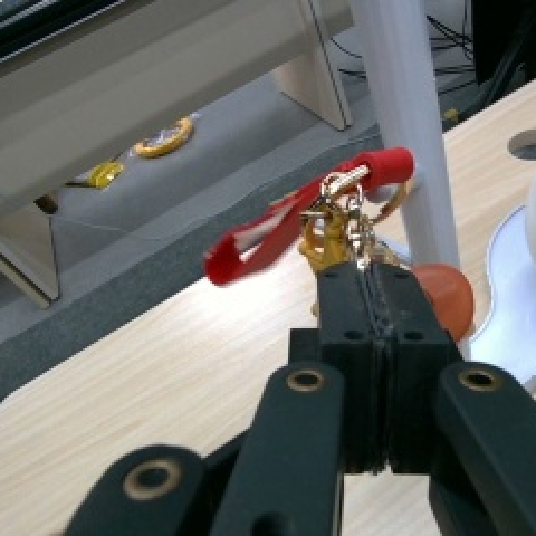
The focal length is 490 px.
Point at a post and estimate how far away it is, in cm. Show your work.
Position in the image: (405, 123)
Edge pixels: (382, 136), (442, 126)
Apparent size = sqrt((442 - 382)^2 + (136 - 126)^2) = 61 px
Actual size: about 2.1 cm
Depth = focal length * actual size / apparent size = 490 * 2.1 / 61 = 16.9 cm
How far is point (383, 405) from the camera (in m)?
0.085
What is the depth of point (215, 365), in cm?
38.7
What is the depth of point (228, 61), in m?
1.493
